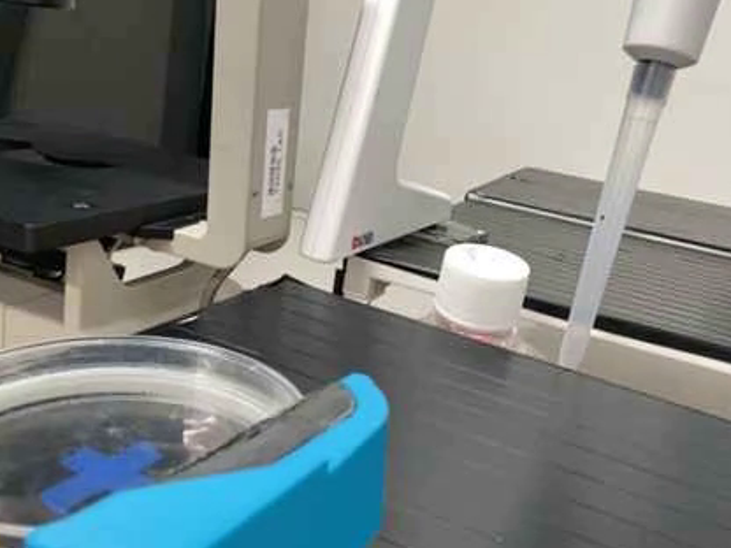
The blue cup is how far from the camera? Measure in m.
I can't tell, because I don't see any blue cup.
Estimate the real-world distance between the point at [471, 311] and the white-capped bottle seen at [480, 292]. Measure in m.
0.010 meters
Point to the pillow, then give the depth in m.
This photo doesn't show any pillow.
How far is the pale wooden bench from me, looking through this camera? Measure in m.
I'd need a view that shows the pale wooden bench, and this one doesn't.
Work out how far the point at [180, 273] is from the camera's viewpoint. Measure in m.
0.446 meters
